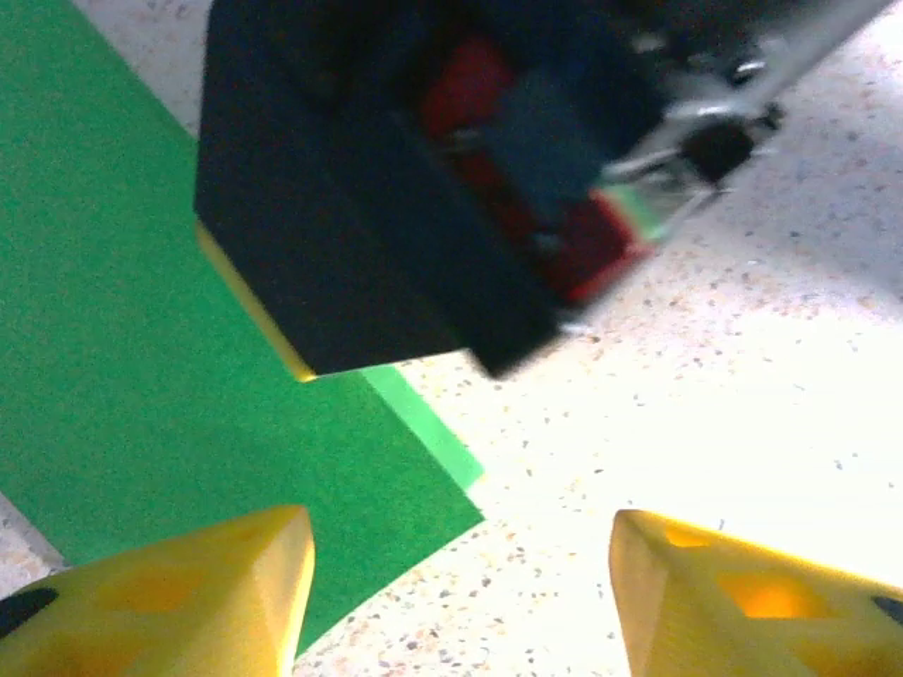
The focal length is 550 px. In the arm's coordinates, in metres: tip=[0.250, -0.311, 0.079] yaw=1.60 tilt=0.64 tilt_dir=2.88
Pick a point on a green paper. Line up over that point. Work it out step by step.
Green paper: at (155, 422)
Where the gripper would land: (429, 505)
Offset right in the picture ≈ -0.070 m
Offset up in the picture ≈ 0.018 m
Picture right, in the arm's axes = (cos(yaw), sin(yaw)) = (cos(1.60), sin(1.60)) = (-0.029, 1.000)
Picture up, in the arm's axes = (-sin(yaw), cos(yaw)) = (-1.000, -0.029)
Move = offset right × picture right + offset up × picture up = -0.070 × (-0.029, 1.000) + 0.018 × (-1.000, -0.029) = (-0.016, -0.071) m
Target = tip + move = (0.250, -0.311) + (-0.016, -0.071) = (0.234, -0.382) m
Length of the move = √((-0.016)² + (-0.071)²) = 0.073 m
Lined up before moving (within 0.02 m)? 0.073 ≥ 0.02, so no
